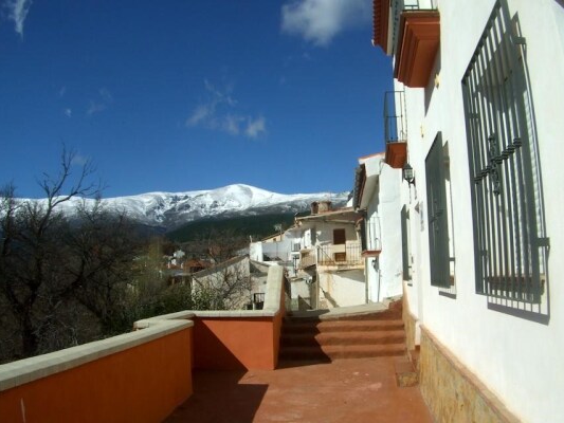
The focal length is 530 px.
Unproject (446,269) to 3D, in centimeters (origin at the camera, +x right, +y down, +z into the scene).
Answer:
(159, 56, 506)

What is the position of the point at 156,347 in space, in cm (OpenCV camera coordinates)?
(-139, 151, 589)

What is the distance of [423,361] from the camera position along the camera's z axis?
263 inches

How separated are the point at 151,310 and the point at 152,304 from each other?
0.56m

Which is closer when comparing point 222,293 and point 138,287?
point 138,287

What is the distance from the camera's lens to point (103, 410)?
4358 millimetres

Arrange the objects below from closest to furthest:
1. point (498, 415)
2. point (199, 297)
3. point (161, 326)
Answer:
point (498, 415) < point (161, 326) < point (199, 297)

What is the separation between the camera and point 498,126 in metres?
2.99

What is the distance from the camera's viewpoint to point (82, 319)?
1727 cm

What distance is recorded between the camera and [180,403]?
6756 mm

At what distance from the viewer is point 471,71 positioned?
3.54 metres

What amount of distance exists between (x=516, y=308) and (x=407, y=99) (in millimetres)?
6236

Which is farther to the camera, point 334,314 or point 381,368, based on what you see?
point 334,314

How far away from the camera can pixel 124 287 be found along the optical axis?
1923cm

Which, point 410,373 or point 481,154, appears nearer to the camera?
point 481,154

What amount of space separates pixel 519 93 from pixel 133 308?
16725mm

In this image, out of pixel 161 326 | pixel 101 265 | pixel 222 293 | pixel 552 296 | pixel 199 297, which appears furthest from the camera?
pixel 222 293

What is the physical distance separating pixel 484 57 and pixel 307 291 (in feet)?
113

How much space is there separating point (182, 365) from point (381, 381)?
2956mm

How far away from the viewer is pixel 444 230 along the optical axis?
200 inches

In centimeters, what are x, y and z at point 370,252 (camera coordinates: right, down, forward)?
(288, 132, 1695)

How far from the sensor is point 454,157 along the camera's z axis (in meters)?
4.44

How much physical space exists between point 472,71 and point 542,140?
4.39 feet
